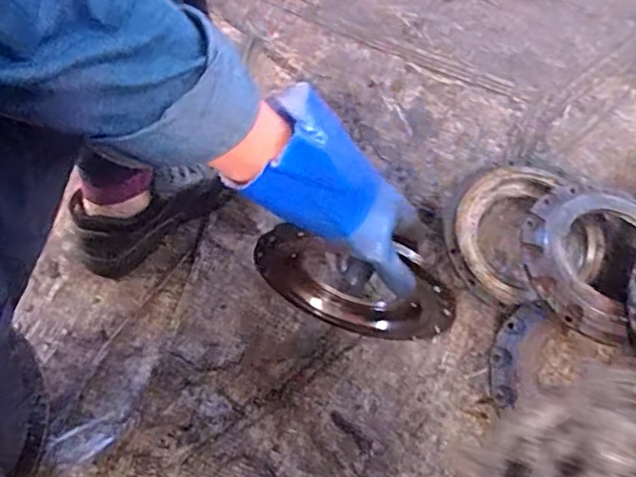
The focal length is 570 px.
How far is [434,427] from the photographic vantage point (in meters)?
0.655

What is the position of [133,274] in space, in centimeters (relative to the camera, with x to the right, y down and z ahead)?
(-23.1, 4.5, 71.3)

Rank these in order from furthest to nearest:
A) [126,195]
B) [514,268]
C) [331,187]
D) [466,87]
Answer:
1. [466,87]
2. [514,268]
3. [126,195]
4. [331,187]

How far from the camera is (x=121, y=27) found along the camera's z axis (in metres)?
0.310

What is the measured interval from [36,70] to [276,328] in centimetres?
46.0

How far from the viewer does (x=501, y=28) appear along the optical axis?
0.838 meters

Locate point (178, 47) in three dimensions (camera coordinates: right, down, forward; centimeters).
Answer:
(-8.3, -11.4, 33.8)

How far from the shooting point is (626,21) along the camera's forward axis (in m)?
0.827

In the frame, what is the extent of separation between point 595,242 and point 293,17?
52.5 centimetres

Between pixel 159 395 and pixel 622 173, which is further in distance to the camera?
pixel 622 173

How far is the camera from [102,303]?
69.8cm

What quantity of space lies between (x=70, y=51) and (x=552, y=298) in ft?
1.824

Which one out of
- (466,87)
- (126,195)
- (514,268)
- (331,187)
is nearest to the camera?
(331,187)

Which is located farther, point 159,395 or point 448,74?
point 448,74

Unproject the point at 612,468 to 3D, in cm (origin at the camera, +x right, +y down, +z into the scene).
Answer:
(11.8, 9.3, 22.9)

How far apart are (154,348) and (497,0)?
0.695 metres

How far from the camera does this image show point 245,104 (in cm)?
38.2

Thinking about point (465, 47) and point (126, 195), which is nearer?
point (126, 195)

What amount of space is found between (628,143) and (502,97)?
0.178 meters

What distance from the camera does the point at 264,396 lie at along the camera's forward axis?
667 millimetres

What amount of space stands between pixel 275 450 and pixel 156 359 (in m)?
0.174

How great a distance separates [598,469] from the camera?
231 mm

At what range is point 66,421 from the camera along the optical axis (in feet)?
2.124
